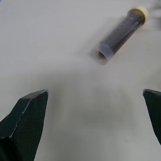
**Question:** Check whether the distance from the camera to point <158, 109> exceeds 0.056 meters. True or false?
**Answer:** True.

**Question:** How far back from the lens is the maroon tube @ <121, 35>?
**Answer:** 0.193 meters.

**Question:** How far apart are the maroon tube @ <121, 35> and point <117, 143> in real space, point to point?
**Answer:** 0.139 meters.

